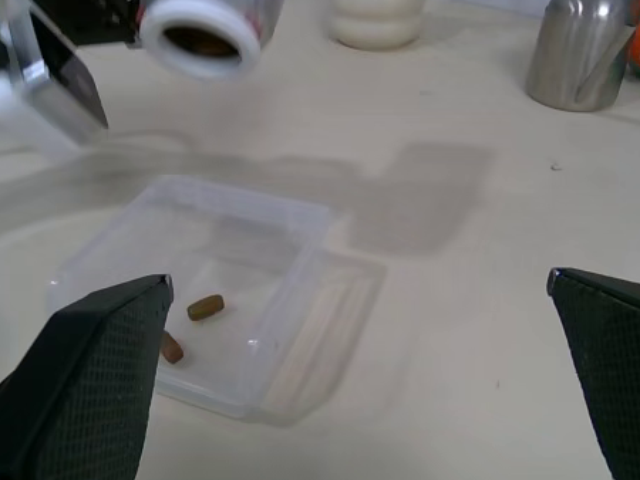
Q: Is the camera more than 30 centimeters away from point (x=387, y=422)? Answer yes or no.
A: no
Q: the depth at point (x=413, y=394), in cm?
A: roughly 24.6 centimeters
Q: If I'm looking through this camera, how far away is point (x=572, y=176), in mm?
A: roughly 380 millimeters
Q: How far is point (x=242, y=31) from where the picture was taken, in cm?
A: roughly 17.1 centimeters
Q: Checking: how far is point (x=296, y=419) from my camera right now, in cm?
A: roughly 23.7 centimeters
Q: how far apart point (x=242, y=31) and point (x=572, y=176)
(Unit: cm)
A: roughly 28.8 centimeters
